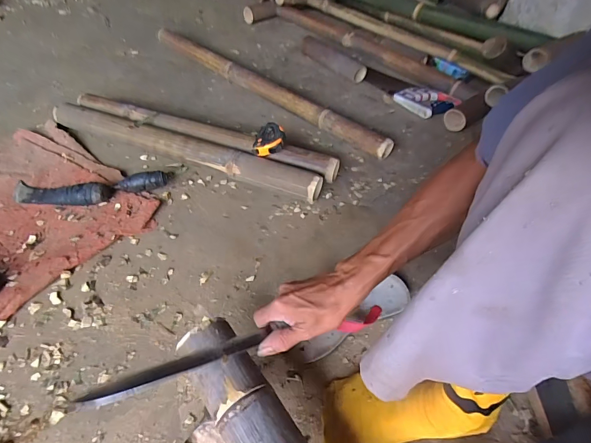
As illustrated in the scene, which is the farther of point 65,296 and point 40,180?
point 40,180

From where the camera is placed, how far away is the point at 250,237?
659 millimetres

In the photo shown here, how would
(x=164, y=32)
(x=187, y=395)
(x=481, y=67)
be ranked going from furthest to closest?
(x=164, y=32) > (x=481, y=67) > (x=187, y=395)

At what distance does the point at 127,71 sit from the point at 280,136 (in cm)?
57.3

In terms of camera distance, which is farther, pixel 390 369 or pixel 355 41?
pixel 355 41

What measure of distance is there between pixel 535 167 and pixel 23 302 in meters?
0.67

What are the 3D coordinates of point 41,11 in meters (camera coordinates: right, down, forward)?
(-0.910, -0.750, 1.238)

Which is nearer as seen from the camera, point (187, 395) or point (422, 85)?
point (187, 395)

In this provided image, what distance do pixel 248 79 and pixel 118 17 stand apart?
72.4cm

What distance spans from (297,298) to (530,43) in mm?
877

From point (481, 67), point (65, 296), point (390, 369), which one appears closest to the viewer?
point (390, 369)

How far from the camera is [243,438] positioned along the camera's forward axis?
1.173 feet

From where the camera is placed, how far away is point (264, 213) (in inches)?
27.35

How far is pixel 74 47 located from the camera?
3.542 ft

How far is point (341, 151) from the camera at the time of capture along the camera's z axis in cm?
82.9

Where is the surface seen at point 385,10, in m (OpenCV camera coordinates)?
(0.267, -0.635, 1.083)

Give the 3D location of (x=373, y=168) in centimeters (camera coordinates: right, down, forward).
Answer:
(16.9, -11.6, 79.0)

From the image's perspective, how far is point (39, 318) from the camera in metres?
0.53

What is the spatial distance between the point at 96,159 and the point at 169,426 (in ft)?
1.87

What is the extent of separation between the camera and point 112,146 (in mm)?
800

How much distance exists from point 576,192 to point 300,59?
102.5cm

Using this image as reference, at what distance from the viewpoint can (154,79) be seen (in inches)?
38.04

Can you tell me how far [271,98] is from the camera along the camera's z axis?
0.91m
